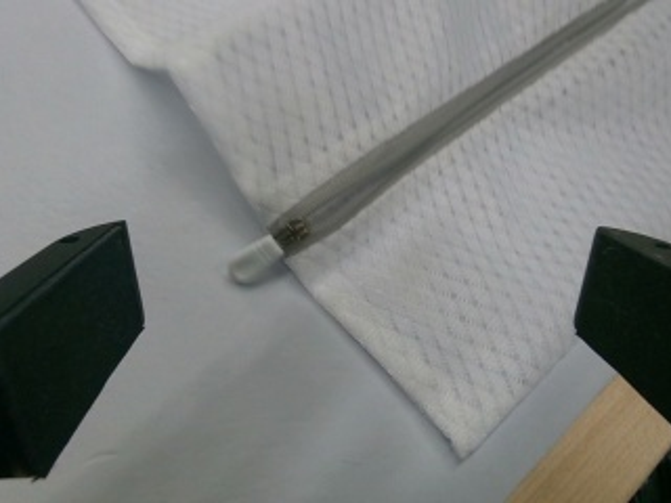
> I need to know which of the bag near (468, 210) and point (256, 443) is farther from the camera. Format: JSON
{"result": "bag near (468, 210)"}
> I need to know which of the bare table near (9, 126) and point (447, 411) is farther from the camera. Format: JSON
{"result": "bare table near (9, 126)"}
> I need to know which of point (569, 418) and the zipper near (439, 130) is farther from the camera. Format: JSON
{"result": "zipper near (439, 130)"}
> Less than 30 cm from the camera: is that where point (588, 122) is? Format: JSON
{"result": true}
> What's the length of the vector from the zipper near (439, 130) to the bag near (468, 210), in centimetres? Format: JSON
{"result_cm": 3.6}
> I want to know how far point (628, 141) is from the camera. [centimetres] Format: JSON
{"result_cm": 19.1}
